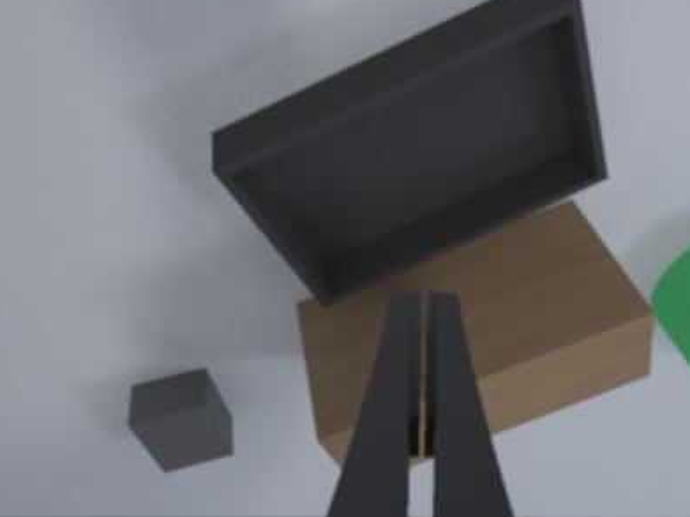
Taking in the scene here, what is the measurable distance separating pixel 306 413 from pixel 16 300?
0.183 meters

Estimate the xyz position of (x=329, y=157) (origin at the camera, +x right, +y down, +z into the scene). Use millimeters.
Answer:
(-6, -43, 257)

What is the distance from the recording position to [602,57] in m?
0.246

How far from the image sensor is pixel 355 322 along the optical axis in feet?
0.983

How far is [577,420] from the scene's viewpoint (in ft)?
1.590

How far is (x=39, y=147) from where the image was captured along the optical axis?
0.778 feet

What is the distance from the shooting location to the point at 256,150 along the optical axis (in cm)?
22.1

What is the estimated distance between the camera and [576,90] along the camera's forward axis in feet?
0.770

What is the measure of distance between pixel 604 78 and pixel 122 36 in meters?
0.197

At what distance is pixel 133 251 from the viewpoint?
279 millimetres

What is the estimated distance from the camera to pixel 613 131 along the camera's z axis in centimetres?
27.6

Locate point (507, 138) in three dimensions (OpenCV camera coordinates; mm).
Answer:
(75, -55, 265)

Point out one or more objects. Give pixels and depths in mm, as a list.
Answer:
- block (517,320): 268 mm
- tray (422,142): 259 mm
